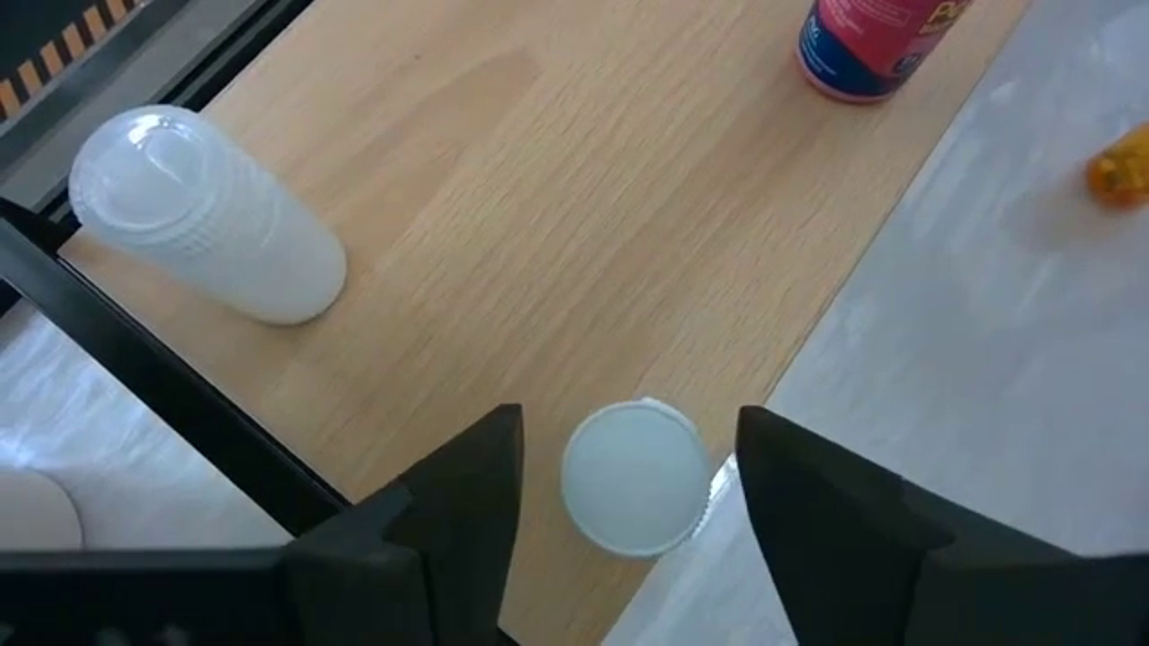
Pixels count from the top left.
true width of the small white bottle located at (182, 203) ... 3.2 cm
